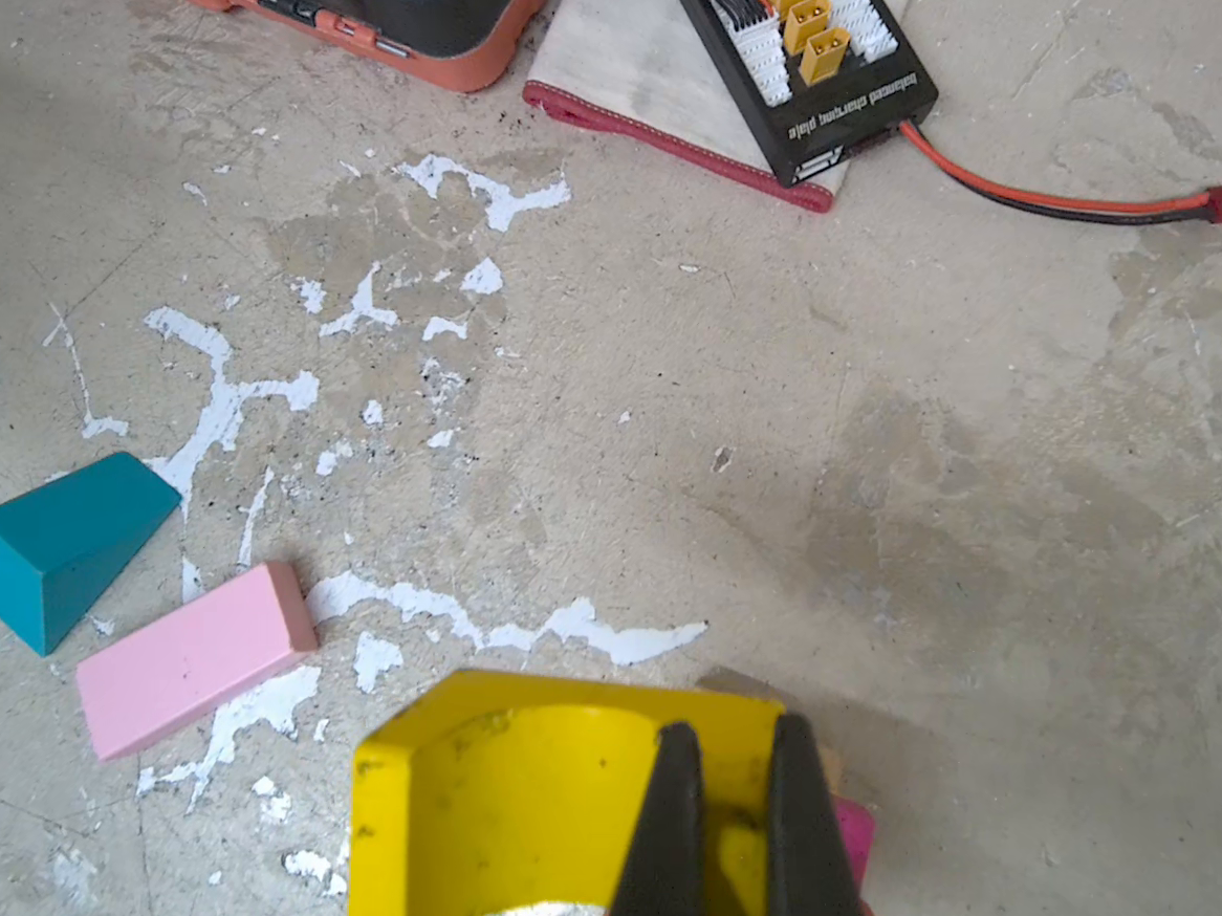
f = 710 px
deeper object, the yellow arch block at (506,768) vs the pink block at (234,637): the pink block
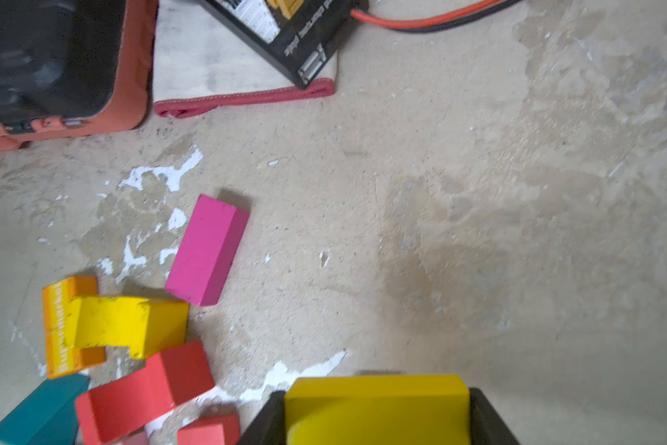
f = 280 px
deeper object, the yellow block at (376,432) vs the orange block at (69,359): the orange block
